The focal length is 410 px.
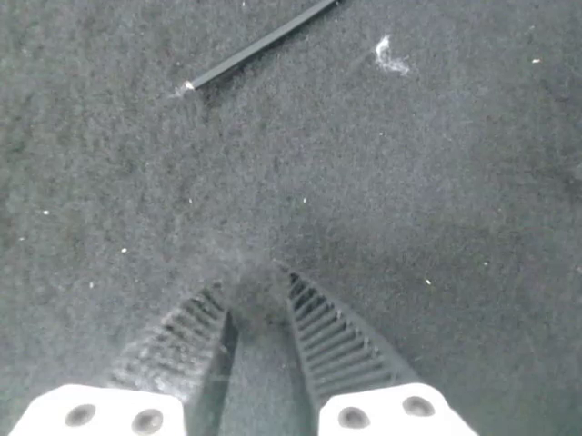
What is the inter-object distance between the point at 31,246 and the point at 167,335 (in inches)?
2.76

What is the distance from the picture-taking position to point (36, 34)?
0.141 meters

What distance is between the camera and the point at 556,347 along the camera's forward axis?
130mm

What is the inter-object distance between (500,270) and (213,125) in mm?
103

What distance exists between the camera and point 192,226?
0.135 meters

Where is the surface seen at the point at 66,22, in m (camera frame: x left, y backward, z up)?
(0.075, -0.141, 0.065)

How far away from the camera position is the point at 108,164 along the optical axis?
0.450 feet

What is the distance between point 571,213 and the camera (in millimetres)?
131

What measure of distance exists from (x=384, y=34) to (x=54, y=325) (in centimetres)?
14.4

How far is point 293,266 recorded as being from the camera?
13.4 cm

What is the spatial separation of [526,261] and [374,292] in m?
0.049

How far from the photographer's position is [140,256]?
135 millimetres

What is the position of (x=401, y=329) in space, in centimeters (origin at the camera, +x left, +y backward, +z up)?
(-3.7, -13.3, -3.8)

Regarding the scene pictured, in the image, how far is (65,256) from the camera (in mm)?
136

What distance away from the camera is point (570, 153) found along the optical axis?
13.1 centimetres

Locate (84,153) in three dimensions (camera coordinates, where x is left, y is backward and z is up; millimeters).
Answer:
(67, -138, 19)

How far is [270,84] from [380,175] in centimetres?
4.7

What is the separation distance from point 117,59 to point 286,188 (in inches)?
2.83
